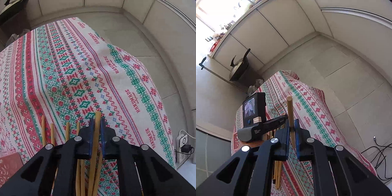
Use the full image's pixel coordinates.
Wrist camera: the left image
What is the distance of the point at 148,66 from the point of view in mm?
492

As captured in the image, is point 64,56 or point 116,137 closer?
point 116,137

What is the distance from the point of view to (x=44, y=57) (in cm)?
13.7

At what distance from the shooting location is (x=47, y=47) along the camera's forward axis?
0.474 ft

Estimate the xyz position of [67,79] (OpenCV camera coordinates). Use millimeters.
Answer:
(-45, -28, 128)

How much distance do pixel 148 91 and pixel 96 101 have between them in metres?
0.09

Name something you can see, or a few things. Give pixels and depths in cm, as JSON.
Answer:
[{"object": "patterned tablecloth", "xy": [82, 67], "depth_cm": 13.6}]

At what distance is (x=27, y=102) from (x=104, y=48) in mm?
161

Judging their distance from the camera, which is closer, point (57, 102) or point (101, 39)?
point (57, 102)

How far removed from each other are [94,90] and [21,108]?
0.411 feet

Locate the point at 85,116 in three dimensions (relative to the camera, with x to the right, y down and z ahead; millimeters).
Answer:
(-17, 25, 124)

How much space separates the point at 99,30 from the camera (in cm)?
54.6

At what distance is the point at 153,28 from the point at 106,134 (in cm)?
76.6

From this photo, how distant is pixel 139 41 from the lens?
0.55m

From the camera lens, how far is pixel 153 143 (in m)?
0.12

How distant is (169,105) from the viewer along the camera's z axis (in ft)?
1.42

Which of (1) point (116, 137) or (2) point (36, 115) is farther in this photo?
(2) point (36, 115)

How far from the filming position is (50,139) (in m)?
0.11
